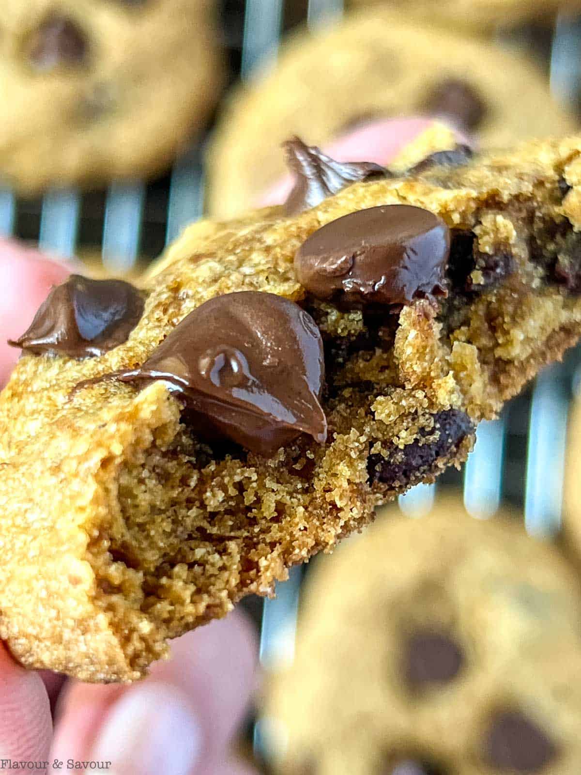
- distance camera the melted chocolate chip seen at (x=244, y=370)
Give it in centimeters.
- 7.2 centimetres.
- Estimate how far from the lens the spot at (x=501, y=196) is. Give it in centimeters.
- 7.6 centimetres.
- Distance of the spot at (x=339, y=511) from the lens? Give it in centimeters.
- 7.5 centimetres.
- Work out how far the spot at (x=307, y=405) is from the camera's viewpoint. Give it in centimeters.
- 7.2 centimetres.
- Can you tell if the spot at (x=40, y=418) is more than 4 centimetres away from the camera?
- Yep.
